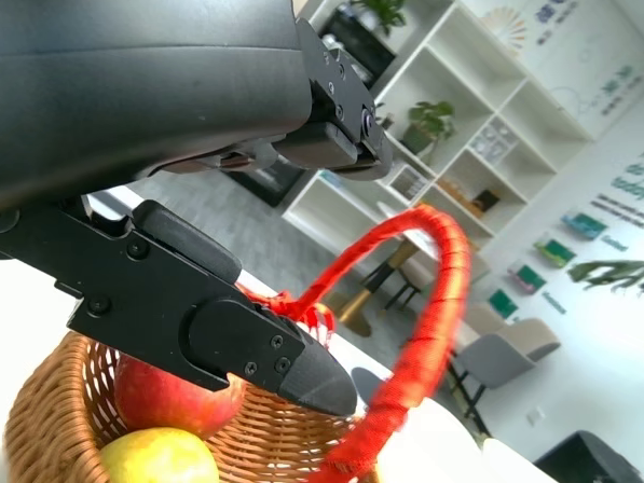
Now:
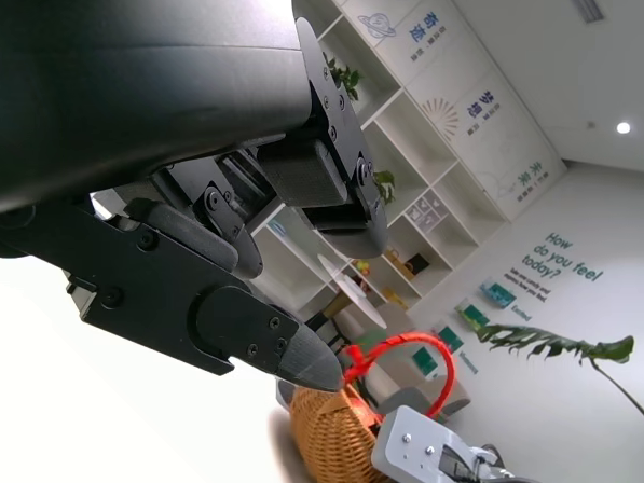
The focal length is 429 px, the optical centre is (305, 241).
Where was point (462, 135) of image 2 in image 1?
[531, 46]
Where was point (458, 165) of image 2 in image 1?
[528, 83]
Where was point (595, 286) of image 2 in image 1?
out of view
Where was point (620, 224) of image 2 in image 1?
out of view
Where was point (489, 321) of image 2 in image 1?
[576, 256]
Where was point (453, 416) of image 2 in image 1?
[541, 362]
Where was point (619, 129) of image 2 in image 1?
out of view
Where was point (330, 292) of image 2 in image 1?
[394, 241]
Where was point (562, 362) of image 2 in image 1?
out of view
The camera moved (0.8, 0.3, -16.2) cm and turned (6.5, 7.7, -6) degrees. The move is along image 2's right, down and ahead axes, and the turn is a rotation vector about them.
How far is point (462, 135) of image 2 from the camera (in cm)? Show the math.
In image 1: (531, 46)
Lens distortion: small
Corrected for the turn = (531, 46) rotated by (-6.5, -7.7, 6) degrees = (469, 131)
Disparity in x = 469 - 462 = 7 px, too small to triangulate
Depth by eye ≈ 359.2 cm
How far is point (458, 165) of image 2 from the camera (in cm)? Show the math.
In image 1: (528, 83)
Lens distortion: small
Corrected for the turn = (528, 83) rotated by (-6.5, -7.7, 6) degrees = (465, 163)
Disparity in x = 465 - 458 = 7 px, too small to triangulate
Depth by eye ≈ 371.2 cm
